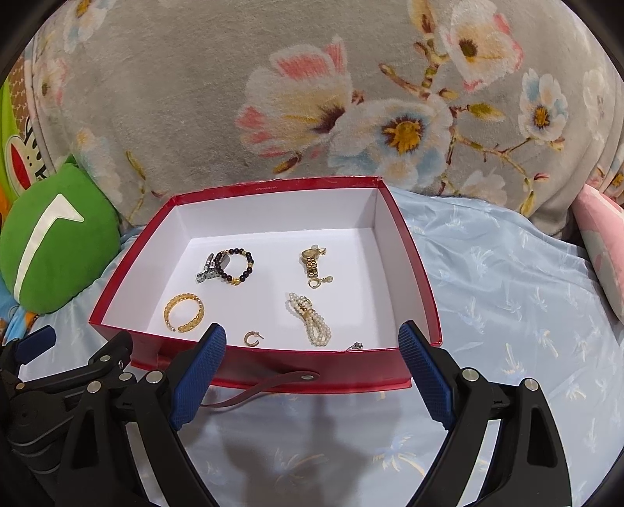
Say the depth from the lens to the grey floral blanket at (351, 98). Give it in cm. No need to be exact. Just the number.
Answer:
29
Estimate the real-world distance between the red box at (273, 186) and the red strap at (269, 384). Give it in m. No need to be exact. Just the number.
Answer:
0.26
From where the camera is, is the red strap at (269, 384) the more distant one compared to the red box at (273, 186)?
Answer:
No
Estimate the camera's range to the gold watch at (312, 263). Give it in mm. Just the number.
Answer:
312
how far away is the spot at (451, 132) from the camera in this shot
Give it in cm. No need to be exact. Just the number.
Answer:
31
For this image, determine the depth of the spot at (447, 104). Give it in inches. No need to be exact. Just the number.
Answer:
11
